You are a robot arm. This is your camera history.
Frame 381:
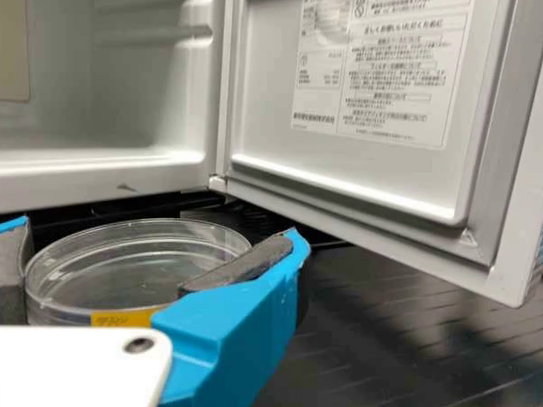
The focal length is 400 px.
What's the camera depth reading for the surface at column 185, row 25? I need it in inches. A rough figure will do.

19

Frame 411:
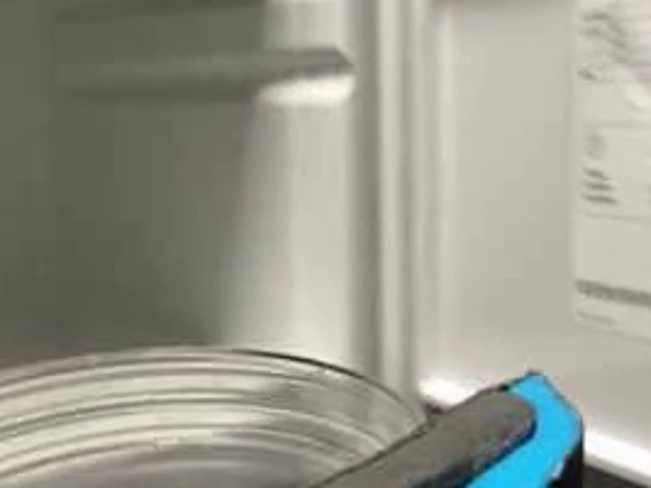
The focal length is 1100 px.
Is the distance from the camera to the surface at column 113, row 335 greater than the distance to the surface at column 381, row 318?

yes

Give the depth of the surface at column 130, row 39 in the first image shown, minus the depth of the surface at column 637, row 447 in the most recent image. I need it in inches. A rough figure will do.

8

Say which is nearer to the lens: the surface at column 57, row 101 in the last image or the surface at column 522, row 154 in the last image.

surface at column 522, row 154 in the last image

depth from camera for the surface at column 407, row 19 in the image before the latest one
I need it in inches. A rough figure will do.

11

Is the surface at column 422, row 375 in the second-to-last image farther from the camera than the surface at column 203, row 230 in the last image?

no

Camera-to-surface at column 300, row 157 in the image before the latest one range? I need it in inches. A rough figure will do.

15

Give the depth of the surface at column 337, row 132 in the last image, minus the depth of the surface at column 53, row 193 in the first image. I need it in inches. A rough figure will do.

5

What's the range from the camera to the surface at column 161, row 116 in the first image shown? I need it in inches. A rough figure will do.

21

